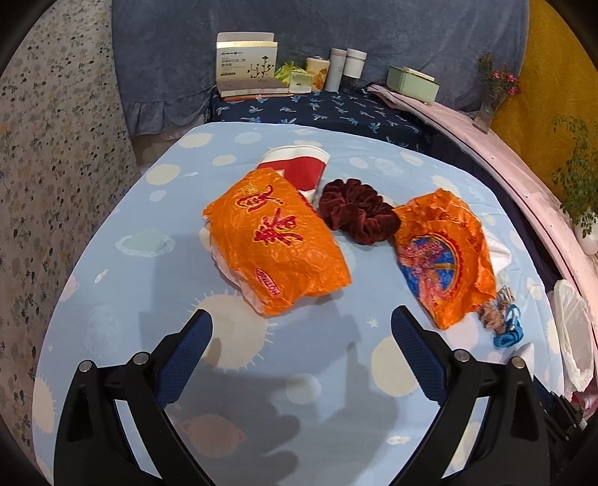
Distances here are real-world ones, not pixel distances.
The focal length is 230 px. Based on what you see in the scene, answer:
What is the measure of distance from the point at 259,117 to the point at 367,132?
303mm

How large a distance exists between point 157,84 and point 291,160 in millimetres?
660

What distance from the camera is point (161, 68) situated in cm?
46.7

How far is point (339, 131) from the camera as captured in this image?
1.776 ft

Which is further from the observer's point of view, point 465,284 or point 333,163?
point 333,163

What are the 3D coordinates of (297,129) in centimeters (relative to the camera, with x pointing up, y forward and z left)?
(21.1, 39.3, 0.5)

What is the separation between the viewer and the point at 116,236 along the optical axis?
19.6 centimetres

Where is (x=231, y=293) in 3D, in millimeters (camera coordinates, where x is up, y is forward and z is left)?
(-41, 176, 55)

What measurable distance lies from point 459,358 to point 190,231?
233mm

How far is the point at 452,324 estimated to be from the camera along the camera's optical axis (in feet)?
0.543

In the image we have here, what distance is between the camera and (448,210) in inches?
7.02

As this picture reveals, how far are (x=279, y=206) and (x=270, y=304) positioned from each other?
0.253ft

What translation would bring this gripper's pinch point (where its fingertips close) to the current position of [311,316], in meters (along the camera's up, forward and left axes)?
(-0.023, 0.041, -0.009)

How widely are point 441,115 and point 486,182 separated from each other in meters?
0.345

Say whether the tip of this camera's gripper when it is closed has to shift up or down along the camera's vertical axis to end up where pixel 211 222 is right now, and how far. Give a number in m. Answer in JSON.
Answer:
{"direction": "up", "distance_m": 0.052}

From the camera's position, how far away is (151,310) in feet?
0.507

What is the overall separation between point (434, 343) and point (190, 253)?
20.0cm

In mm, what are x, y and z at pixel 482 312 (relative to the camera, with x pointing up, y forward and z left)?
(-74, 178, -194)

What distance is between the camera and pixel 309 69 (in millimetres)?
654

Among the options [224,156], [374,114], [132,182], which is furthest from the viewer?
[374,114]

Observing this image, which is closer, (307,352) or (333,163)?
(307,352)

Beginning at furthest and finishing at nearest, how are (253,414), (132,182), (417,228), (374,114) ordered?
(374,114) > (132,182) > (417,228) > (253,414)

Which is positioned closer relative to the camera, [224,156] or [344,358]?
[344,358]

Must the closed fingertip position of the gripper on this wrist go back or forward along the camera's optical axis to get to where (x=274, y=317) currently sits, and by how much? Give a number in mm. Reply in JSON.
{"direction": "forward", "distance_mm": 37}

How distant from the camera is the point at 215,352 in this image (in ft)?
0.472

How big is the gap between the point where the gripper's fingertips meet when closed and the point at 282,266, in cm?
3.9

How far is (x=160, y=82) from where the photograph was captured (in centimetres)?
49.7
